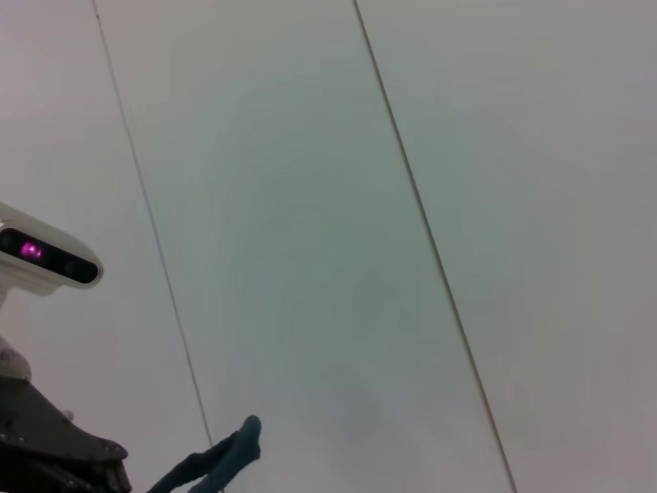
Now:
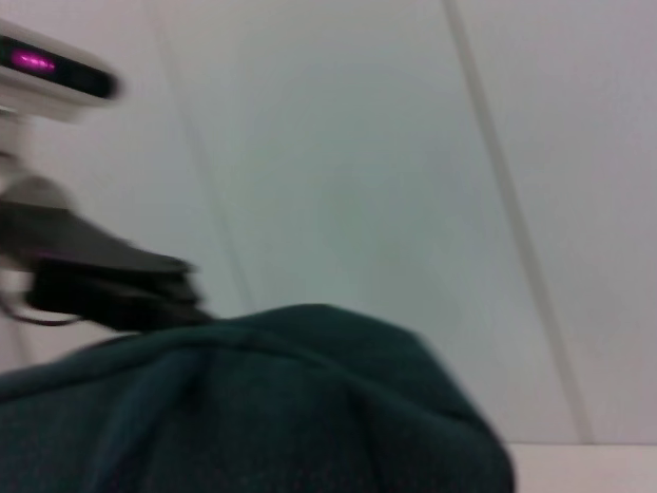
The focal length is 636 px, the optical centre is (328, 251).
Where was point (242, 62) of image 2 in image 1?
[211, 220]
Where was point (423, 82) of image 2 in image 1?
[379, 245]
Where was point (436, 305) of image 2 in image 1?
[399, 458]
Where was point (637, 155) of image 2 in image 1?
[575, 319]
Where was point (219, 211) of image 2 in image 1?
[185, 358]
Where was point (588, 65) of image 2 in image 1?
[525, 237]
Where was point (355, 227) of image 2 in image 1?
[319, 378]
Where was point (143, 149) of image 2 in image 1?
[113, 296]
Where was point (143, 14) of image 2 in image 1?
[120, 173]
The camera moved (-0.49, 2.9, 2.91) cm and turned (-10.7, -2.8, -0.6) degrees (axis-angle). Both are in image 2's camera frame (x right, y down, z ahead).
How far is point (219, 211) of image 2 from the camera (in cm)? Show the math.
In image 1: (185, 358)
Lens distortion: small
Corrected for the turn = (185, 358) rotated by (10.7, 2.8, 0.6) degrees = (219, 236)
Shift in y = 236 - 211 = 25 px
Pixels from centre = 236 - 251 = -15 px
Depth = (focal length * move down - pixels from centre * move ahead) / shift = (636 * 2.9 - (-15) * 2.91) / 25 = (1844.4 - (-43.65)) / 25 = 1888.05 / 25 = 75.5 cm
